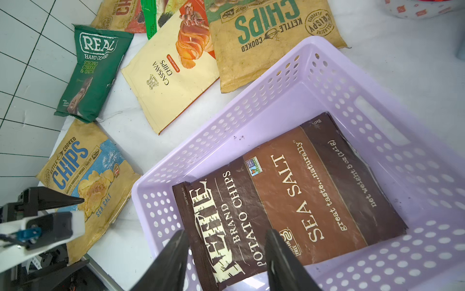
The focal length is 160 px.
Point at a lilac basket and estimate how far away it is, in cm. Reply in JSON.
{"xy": [313, 82], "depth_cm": 24.7}
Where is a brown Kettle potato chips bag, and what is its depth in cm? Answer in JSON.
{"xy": [257, 29], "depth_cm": 29.8}
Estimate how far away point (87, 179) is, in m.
0.397
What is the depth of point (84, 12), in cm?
49.3
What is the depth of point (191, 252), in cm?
24.3
